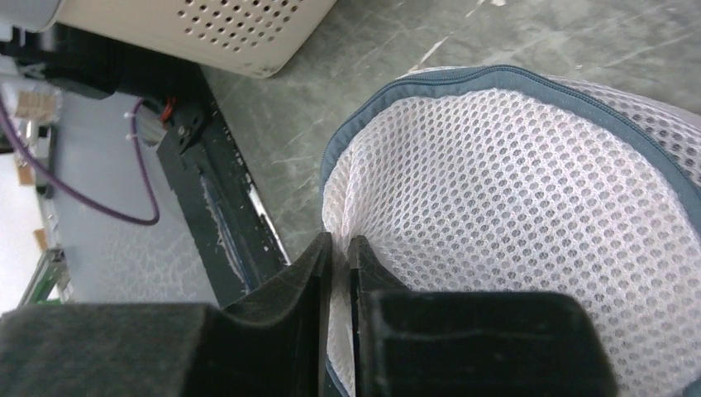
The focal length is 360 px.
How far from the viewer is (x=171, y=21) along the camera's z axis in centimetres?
23.7

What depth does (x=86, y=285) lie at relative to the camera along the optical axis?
1.970ft

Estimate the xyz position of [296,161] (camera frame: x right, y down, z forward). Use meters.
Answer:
(-0.055, -0.032, 0.328)

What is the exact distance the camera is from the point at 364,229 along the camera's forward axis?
15.0 cm

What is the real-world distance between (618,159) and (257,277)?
1.015 ft

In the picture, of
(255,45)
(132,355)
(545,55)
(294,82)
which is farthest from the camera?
(294,82)

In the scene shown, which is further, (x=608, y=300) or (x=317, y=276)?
(x=608, y=300)

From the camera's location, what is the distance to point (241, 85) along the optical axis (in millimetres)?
373

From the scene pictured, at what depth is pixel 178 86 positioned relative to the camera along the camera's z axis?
0.420m

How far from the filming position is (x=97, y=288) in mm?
576

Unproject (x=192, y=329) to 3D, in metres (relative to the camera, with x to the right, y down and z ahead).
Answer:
(-0.015, 0.012, 0.032)

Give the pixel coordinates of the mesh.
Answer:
(530, 207)

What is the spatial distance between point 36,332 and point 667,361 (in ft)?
0.508

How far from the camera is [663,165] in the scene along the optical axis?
116 mm

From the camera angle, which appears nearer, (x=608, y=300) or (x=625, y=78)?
(x=608, y=300)

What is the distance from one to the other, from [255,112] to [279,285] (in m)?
0.304

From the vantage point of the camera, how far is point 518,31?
0.725 ft

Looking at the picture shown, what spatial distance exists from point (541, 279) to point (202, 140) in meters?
0.383
